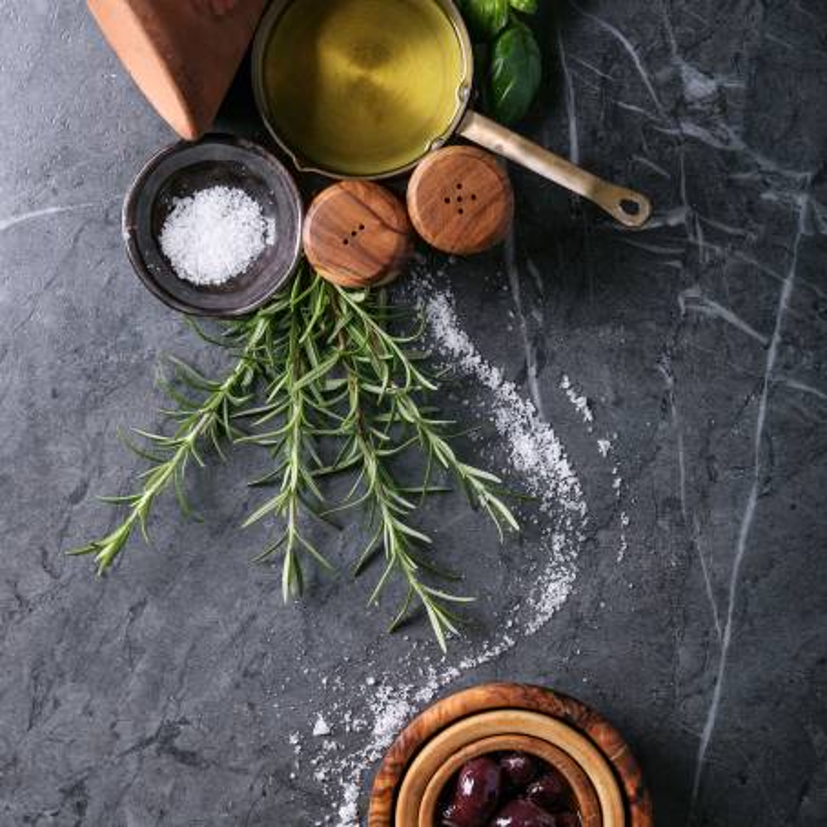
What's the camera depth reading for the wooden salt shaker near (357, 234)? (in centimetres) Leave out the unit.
74.9
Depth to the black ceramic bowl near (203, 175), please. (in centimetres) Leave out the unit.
77.5
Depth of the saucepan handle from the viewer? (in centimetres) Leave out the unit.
75.6
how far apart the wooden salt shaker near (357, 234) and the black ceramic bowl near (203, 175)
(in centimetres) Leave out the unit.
7.8
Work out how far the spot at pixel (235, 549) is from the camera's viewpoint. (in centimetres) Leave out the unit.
80.1
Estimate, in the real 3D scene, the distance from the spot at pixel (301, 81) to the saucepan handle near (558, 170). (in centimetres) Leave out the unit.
11.9
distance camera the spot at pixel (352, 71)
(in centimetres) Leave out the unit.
77.3
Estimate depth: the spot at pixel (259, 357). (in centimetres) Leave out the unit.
78.7
